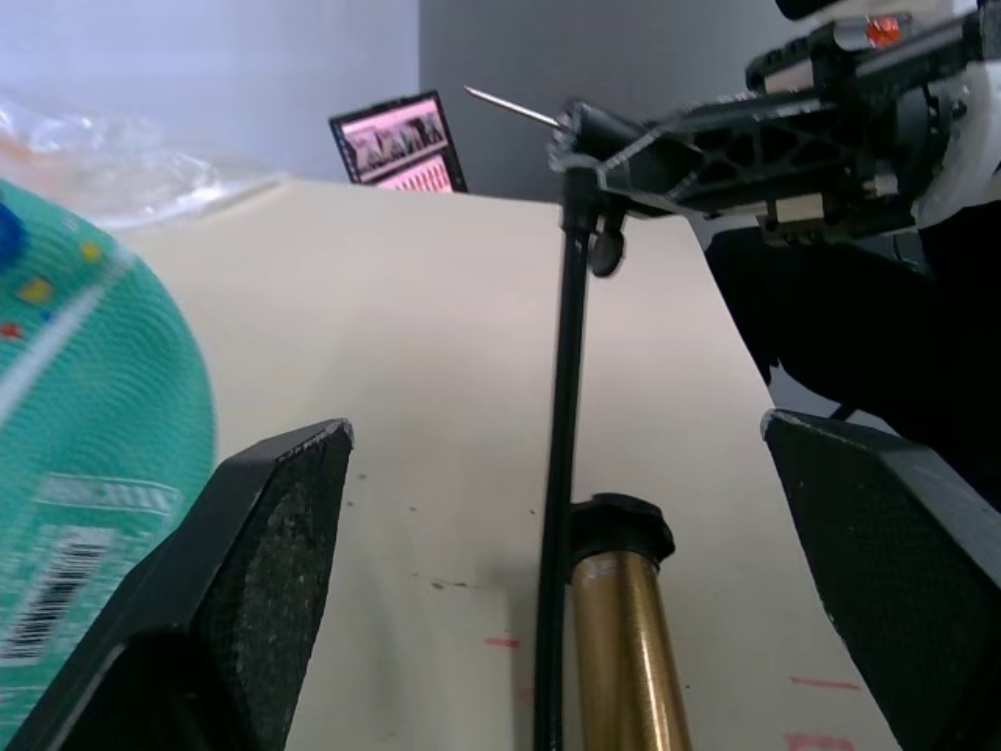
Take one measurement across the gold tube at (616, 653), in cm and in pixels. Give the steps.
True span ≈ 2.6 cm
Opposite edges: (577, 657), (669, 649)
Span in the image = √((669 − 577)² + (657 − 649)²) = 92 px
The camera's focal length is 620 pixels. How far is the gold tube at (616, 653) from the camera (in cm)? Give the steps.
Depth = focal length × true span ÷ span in the image = 620 × 2.6 ÷ 92 = 17.5 cm
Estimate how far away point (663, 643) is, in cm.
17.2
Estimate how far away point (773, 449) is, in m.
0.102
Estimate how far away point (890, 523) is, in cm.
7.0
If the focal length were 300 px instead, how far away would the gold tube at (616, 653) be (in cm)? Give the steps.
Depth = focal length × true span ÷ span in the image = 300 × 2.6 ÷ 92 = 8.5 cm
